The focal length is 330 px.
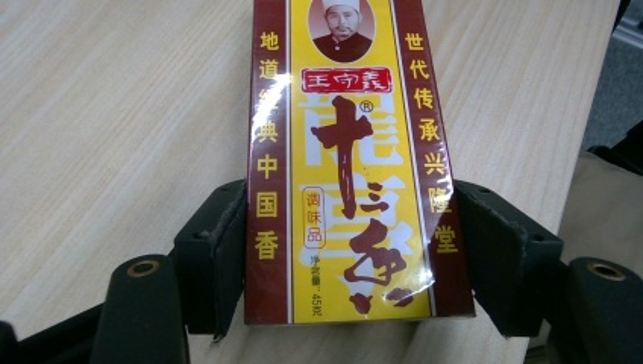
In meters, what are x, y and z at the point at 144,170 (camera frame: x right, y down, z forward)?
(-0.063, -0.004, 0.117)

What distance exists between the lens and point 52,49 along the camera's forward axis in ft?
0.430

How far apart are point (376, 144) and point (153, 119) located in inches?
3.43

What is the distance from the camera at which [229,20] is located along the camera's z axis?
139 millimetres

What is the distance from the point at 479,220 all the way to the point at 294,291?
0.045 metres

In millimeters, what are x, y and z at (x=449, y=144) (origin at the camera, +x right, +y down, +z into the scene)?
(49, -14, 125)

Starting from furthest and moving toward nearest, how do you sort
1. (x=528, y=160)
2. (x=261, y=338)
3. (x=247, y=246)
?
(x=528, y=160), (x=261, y=338), (x=247, y=246)

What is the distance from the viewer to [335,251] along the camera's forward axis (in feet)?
0.256

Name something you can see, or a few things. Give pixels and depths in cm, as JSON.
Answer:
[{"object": "yellow spice box", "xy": [349, 175], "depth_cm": 8.4}]

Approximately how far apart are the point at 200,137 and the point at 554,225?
0.436 ft

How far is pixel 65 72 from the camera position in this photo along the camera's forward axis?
0.128 meters

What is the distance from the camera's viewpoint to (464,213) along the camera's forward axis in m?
0.081

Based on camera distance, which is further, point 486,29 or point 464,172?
point 486,29

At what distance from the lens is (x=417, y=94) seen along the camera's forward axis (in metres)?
0.091

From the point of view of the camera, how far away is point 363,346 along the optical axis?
0.103m

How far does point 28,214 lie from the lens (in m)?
0.111

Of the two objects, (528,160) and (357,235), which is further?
(528,160)

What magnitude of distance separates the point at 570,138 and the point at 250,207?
0.127 meters
